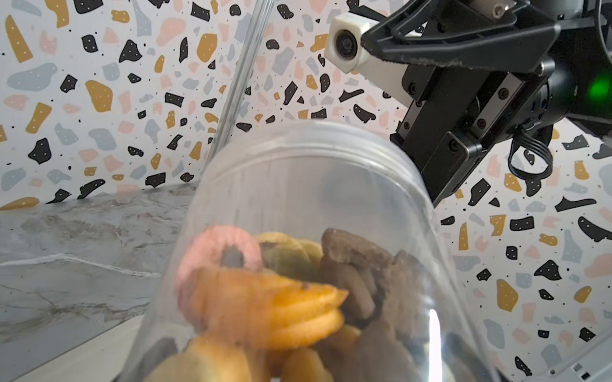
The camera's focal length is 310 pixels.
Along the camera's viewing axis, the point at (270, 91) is 0.798 meters out.
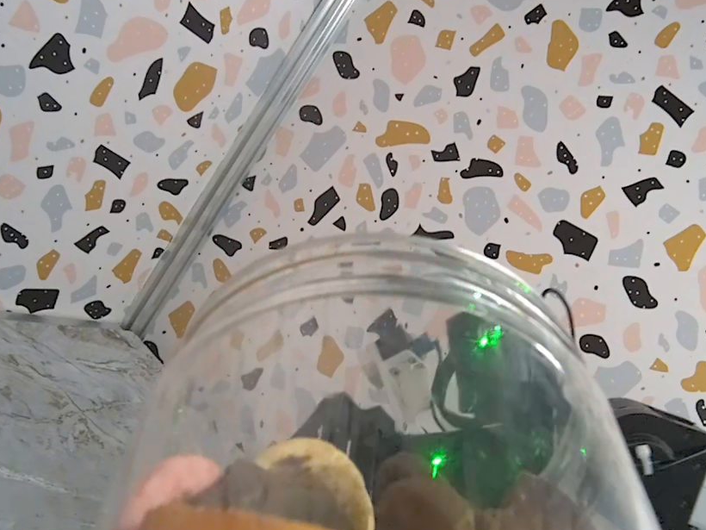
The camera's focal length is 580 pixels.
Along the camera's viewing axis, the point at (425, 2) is 0.828 meters out.
